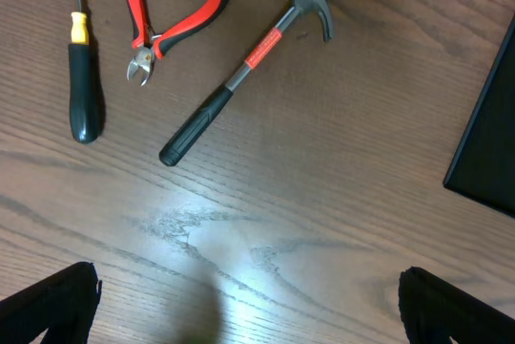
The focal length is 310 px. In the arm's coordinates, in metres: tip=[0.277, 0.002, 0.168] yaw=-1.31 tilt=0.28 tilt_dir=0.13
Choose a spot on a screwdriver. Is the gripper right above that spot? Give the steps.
Screwdriver: at (86, 111)
Going straight down, the gripper lands at: (241, 174)
Offset right in the picture ≈ -0.122 m
Offset up in the picture ≈ 0.053 m
Picture right, in the arm's axes = (cos(yaw), sin(yaw)) = (cos(-1.31), sin(-1.31)) = (0.258, -0.966)
Picture up, in the arm's axes = (-sin(yaw), cos(yaw)) = (0.966, 0.258)
Move = offset right * picture right + offset up * picture up = -0.122 * (0.258, -0.966) + 0.053 * (0.966, 0.258) = (0.020, 0.132) m
Target = tip + move = (0.277, 0.002) + (0.020, 0.132) = (0.297, 0.134) m
Distance to move = sqrt(0.020^2 + 0.132^2) = 0.134 m
Lined up (within 0.02 m)? 0.134 >= 0.02, so no
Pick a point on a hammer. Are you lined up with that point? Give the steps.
Hammer: at (181, 142)
Going straight down, the gripper lands at: (241, 174)
Offset right in the picture ≈ -0.050 m
Offset up in the picture ≈ 0.029 m
Picture right, in the arm's axes = (cos(yaw), sin(yaw)) = (cos(-1.31), sin(-1.31)) = (0.258, -0.966)
Picture up, in the arm's axes = (-sin(yaw), cos(yaw)) = (0.966, 0.258)
Move = offset right * picture right + offset up * picture up = -0.050 * (0.258, -0.966) + 0.029 * (0.966, 0.258) = (0.015, 0.056) m
Target = tip + move = (0.277, 0.002) + (0.015, 0.056) = (0.292, 0.058) m
Distance to move = sqrt(0.015^2 + 0.056^2) = 0.058 m
Lined up (within 0.02 m)? 0.058 >= 0.02, so no
